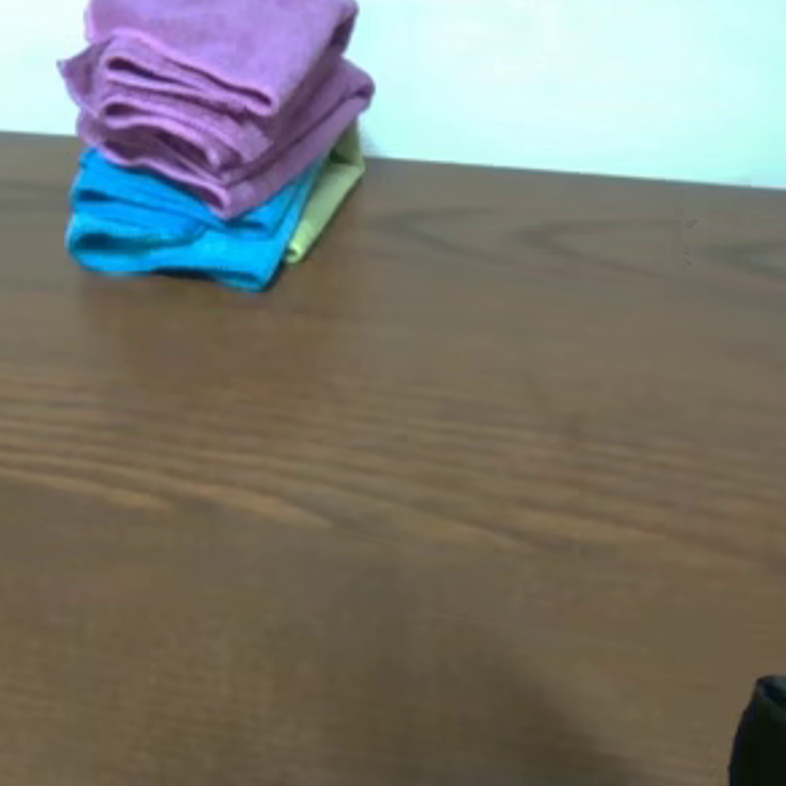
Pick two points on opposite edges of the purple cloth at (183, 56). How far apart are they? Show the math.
True size ≈ 14.2 cm
Opposite edges: (90, 8), (336, 134)
Size in the image = √((336 - 90)² + (134 - 8)²) = 276 px
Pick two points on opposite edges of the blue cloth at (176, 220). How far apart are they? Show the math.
True size ≈ 11.5 cm
Opposite edges: (74, 217), (293, 225)
Size in the image = √((293 - 74)² + (225 - 217)²) = 219 px
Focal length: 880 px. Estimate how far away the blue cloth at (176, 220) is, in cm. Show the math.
Distance = focal length × true size / size in the image = 880 × 11.5 / 219 = 46.2 cm
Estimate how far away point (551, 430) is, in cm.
37.6
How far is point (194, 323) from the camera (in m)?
0.44
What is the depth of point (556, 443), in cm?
37.0
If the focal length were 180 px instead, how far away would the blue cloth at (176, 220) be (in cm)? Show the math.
Distance = focal length × true size / size in the image = 180 × 11.5 / 219 = 9.5 cm
